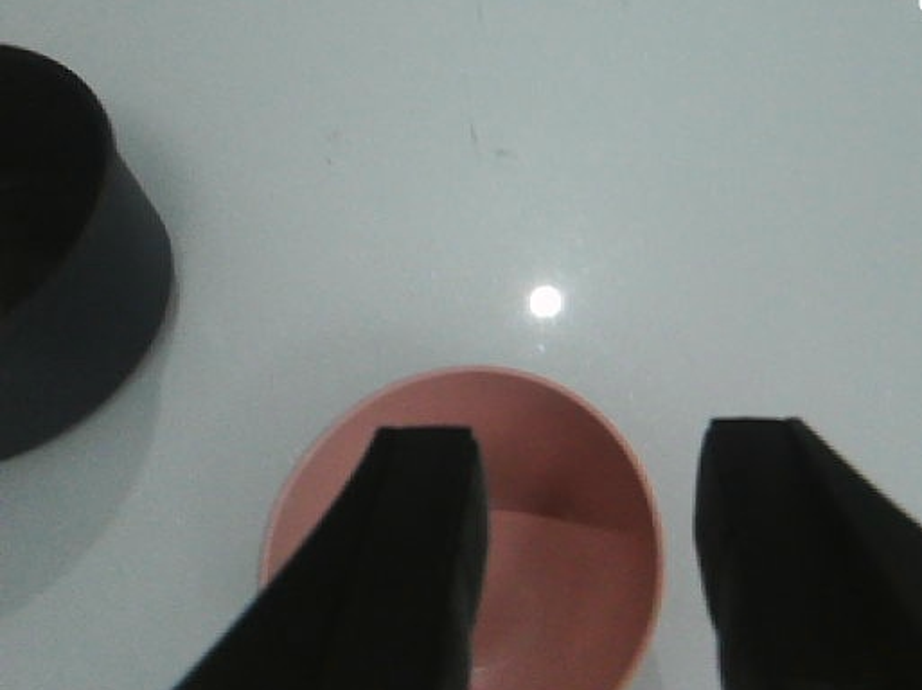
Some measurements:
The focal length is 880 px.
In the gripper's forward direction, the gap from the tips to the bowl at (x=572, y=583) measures 16.9 centimetres.
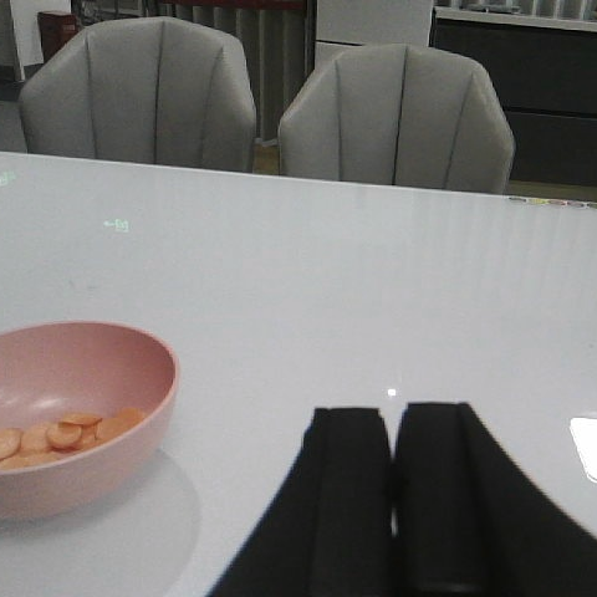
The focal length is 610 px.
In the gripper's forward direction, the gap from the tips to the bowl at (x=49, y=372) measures 23.4 centimetres.
